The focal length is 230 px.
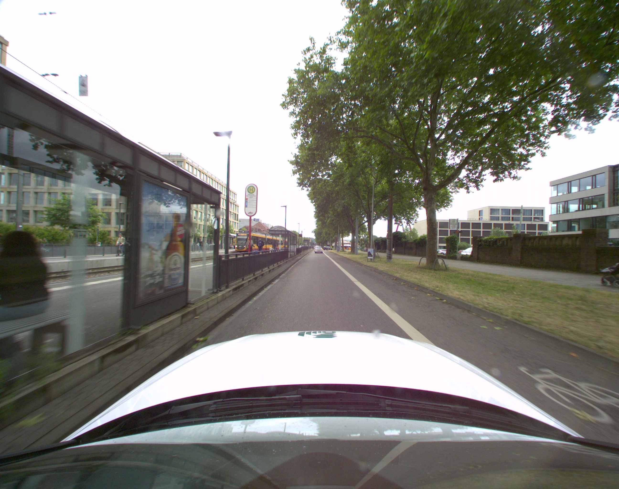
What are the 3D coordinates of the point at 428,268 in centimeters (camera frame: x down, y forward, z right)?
(146, 1351, 671)

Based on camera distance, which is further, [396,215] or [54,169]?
[396,215]

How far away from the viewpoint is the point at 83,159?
2511 mm

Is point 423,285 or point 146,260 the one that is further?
point 423,285

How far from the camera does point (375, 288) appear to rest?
27.6ft

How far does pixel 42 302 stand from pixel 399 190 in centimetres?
2420

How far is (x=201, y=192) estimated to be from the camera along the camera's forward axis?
5.03 metres

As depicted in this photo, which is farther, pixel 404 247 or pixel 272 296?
pixel 404 247

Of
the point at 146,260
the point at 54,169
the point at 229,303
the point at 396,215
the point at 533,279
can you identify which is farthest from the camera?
the point at 396,215

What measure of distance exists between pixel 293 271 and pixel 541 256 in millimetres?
17340

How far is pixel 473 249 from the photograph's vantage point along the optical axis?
75.6ft

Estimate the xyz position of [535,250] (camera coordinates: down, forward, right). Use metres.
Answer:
(0.55, 16.68, 15.96)

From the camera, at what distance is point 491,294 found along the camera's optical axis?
6751 millimetres

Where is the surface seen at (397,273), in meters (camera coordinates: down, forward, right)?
(1.53, 12.01, 4.32)

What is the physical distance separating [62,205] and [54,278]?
66.2 metres

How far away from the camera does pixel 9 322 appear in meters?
2.19

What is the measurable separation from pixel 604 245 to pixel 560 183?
43.3 metres

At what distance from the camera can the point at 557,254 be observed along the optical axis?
49.7ft

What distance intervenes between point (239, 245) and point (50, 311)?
34.0 meters

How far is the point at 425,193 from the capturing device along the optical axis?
47.1ft

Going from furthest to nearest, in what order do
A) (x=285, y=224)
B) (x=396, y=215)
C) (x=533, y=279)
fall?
(x=396, y=215) > (x=285, y=224) > (x=533, y=279)

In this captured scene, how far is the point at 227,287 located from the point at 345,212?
3730cm

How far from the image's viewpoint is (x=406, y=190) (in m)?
22.5
